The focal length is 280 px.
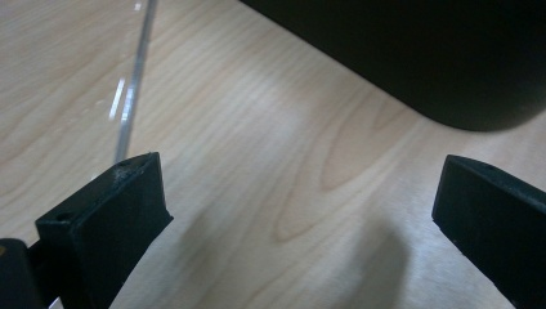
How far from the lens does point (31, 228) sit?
0.107 meters

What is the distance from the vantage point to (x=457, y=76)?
4.16 inches

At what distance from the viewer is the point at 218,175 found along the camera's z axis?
117mm

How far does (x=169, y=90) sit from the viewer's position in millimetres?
136

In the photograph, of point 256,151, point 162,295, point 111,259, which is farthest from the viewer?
point 256,151

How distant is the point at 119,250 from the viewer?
6.3 cm

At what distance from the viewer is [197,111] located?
13.1 cm

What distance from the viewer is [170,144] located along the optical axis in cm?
12.3

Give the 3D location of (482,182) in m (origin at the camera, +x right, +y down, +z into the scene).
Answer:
(0.052, 0.007, 0.068)

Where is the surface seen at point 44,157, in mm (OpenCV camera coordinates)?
(-99, 1, 120)

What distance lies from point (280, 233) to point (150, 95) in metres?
0.090

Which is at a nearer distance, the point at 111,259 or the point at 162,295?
the point at 111,259

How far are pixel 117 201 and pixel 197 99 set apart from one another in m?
0.081

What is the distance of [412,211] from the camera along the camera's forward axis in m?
0.111

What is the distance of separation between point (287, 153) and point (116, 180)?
0.234ft

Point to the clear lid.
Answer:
[131,83]
